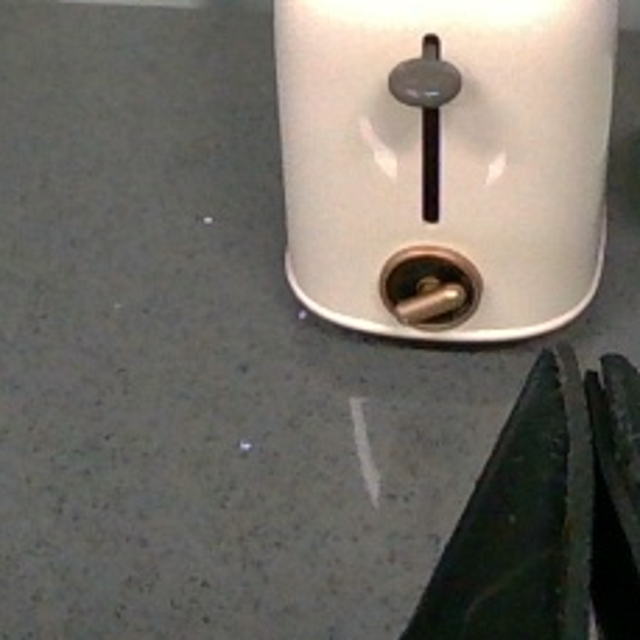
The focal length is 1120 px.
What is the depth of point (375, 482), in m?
0.401
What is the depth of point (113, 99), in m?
0.641
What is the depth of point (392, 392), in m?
0.440
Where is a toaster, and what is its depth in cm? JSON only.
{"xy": [440, 62], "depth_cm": 36.6}
